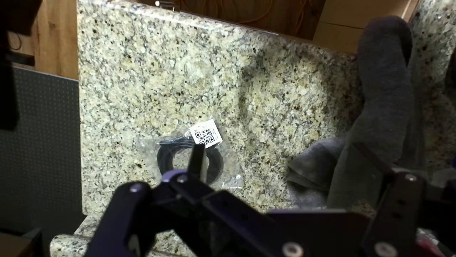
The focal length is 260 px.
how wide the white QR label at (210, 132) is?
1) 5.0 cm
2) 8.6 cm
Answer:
1
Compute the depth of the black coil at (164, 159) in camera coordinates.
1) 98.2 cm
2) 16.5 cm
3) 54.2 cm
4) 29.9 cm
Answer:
3
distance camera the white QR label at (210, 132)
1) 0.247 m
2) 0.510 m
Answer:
2
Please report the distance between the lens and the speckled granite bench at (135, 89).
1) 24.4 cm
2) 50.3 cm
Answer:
2
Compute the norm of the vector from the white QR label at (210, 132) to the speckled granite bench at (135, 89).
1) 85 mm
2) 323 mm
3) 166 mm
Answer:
3
